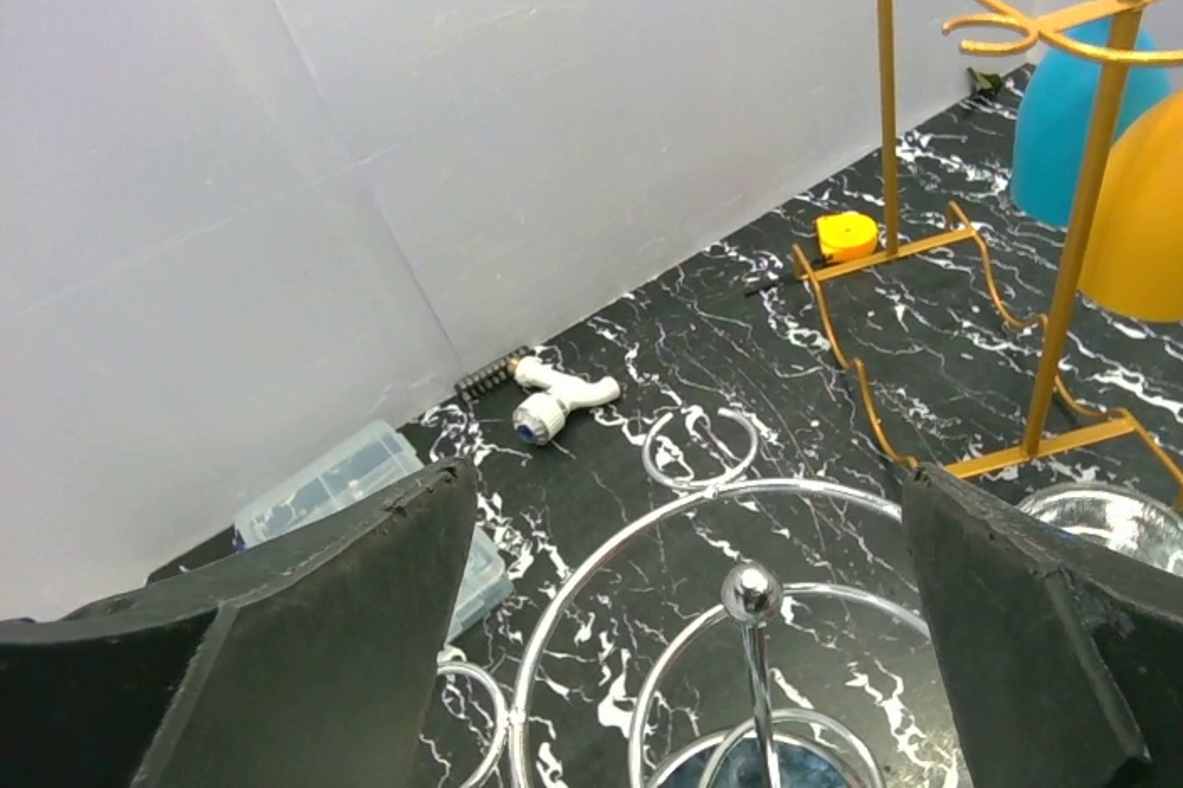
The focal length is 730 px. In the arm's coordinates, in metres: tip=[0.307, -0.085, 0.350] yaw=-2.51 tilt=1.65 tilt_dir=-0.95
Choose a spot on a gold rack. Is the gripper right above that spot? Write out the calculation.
Gold rack: pixel (1039, 31)
Going straight down, the gripper lands: below the image
Error right in the image ≈ 0.131 m
Error up in the image ≈ 0.193 m
Image right, in the arm's axes = (cos(yaw), sin(yaw)) = (cos(-2.51), sin(-2.51)) = (-0.807, -0.590)
Image up, in the arm's axes = (-sin(yaw), cos(yaw)) = (0.590, -0.807)
Move = error right · image right + error up · image up = 0.131 · (-0.807, -0.590) + 0.193 · (0.590, -0.807) = (0.008, -0.233) m
Goal = tip + move = (0.307, -0.085) + (0.008, -0.233) = (0.315, -0.318) m
Length of the move = √(0.008² + (-0.233)²) = 0.233 m
Lined up (within 0.02 m)? 0.233 ≥ 0.02, so no
